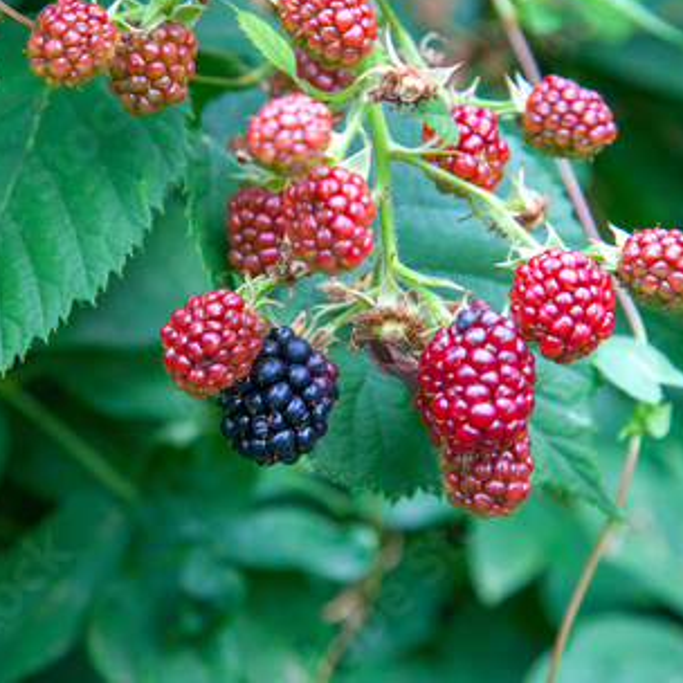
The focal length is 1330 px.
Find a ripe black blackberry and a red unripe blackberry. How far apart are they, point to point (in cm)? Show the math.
Ripe black blackberry: at (279, 401), depth ≈ 18.4 cm
Red unripe blackberry: at (477, 383), depth ≈ 17.6 cm
Offset across the image ≈ 2.7 cm
Depth offset = 18.4 - 17.6 = 0.8 cm
Straight-line distance = √(offset across the image² + depth offset²) = √(2.7² + 0.8²) = 2.8 cm
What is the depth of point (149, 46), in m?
0.189
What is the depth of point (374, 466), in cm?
20.7
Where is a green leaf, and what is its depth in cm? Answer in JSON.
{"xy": [7, 221], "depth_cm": 21.0}
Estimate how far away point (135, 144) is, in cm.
21.2
